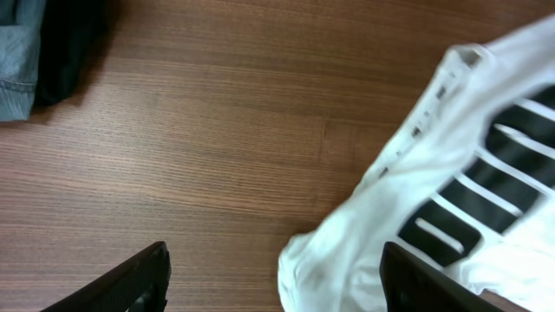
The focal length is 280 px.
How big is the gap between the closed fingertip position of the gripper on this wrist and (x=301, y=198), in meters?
0.182

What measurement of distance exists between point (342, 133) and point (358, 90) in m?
0.050

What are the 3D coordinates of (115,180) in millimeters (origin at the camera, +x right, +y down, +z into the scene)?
(-147, 22, 253)

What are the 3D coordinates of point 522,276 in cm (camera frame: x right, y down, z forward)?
(24.9, 12.2, 28.4)

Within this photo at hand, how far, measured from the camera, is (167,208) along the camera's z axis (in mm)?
258

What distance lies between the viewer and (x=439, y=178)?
28.9 cm

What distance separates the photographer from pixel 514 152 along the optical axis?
0.291 m

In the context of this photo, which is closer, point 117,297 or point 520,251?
point 117,297

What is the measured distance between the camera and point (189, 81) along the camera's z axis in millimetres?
270

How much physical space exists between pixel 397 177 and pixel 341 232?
81mm

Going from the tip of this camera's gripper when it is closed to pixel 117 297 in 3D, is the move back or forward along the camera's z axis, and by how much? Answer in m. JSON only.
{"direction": "back", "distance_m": 0.030}

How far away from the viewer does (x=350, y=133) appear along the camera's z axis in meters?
0.289

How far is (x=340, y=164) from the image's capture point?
11.21 inches

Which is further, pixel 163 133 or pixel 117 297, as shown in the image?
pixel 163 133

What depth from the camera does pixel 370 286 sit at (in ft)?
0.877

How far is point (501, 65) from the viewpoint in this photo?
31.1cm

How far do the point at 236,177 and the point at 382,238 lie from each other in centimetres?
15.6

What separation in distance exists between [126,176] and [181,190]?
0.051m

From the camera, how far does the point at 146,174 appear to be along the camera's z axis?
258 mm

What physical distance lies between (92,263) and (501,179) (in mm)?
403

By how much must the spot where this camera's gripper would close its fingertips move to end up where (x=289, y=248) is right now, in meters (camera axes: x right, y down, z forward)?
(0.011, 0.054, 0.174)

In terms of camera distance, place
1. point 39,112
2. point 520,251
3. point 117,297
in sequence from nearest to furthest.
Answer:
point 117,297 < point 39,112 < point 520,251

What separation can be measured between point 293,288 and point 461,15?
0.352 m

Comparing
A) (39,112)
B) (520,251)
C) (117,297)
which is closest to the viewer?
(117,297)

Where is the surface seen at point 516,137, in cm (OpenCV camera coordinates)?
(25.0, -2.0, 29.3)

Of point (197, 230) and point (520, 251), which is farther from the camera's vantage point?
point (520, 251)

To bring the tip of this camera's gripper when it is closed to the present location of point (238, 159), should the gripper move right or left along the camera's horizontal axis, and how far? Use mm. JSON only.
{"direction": "left", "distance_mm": 38}
